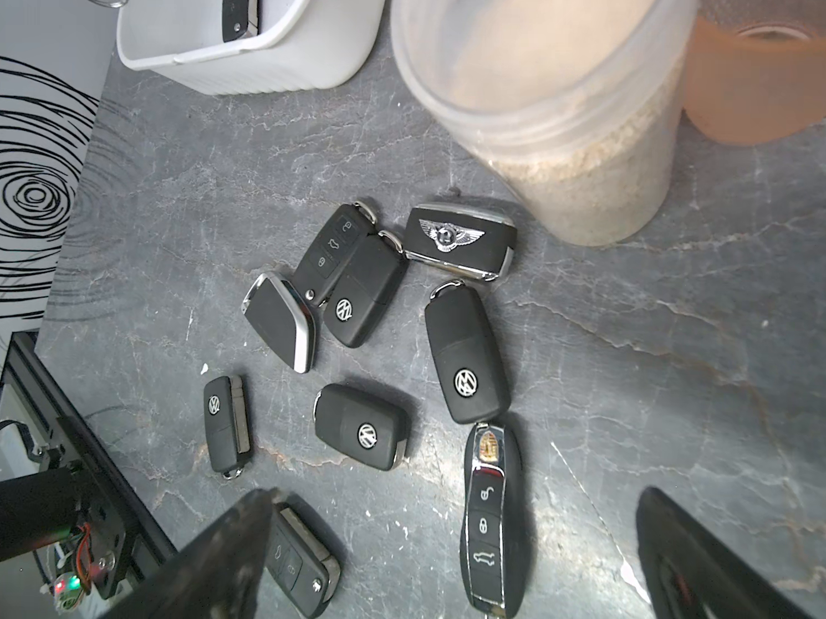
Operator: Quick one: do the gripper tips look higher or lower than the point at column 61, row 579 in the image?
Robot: higher
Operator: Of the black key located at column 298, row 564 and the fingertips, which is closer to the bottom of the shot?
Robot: the black key located at column 298, row 564
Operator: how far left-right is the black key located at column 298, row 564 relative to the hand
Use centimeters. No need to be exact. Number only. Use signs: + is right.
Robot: -10
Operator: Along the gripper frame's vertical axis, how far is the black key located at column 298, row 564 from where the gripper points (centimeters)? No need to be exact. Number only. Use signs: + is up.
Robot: -15
